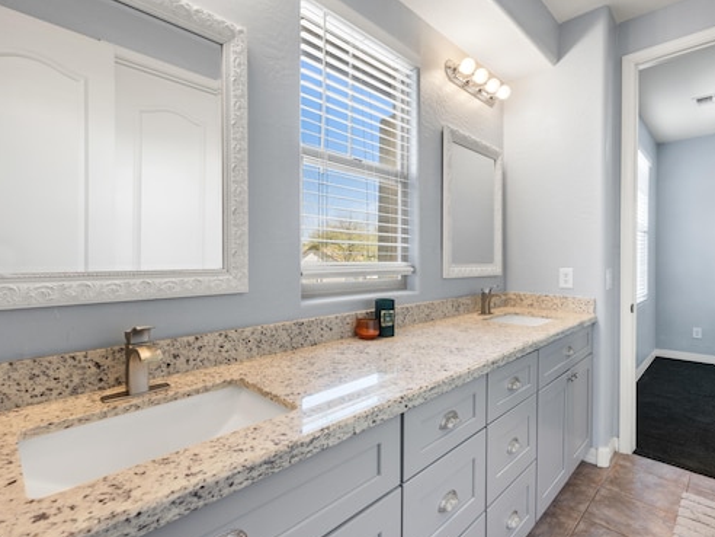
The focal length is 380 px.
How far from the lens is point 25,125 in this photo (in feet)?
2.76

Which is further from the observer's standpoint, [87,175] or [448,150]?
[448,150]

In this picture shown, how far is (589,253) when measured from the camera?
7.16 ft

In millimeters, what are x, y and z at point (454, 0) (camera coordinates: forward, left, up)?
(1707, -438, 1208)

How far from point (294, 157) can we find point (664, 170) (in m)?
5.03

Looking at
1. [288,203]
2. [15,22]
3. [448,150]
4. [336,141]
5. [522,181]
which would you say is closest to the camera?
[15,22]

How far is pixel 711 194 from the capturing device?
417cm

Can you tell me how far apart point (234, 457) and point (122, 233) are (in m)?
0.65

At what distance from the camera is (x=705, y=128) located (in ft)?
13.0

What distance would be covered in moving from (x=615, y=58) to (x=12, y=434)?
3100 millimetres

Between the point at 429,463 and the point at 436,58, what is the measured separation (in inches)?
73.2

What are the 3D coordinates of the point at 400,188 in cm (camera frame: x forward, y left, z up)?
(186, -21, 39)

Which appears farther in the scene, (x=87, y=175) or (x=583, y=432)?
(x=583, y=432)

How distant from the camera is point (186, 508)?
1.87ft

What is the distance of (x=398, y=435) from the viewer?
3.06 ft

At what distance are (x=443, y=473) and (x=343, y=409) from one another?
451mm

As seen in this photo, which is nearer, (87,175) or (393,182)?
(87,175)

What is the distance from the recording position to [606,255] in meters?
2.16

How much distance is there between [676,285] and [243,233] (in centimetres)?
519

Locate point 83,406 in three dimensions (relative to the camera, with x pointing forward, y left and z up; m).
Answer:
(0.85, 0.59, -0.30)

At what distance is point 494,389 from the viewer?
1.29 metres

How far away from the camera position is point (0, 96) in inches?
32.1

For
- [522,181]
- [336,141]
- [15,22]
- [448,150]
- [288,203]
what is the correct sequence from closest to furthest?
[15,22] < [288,203] < [336,141] < [448,150] < [522,181]
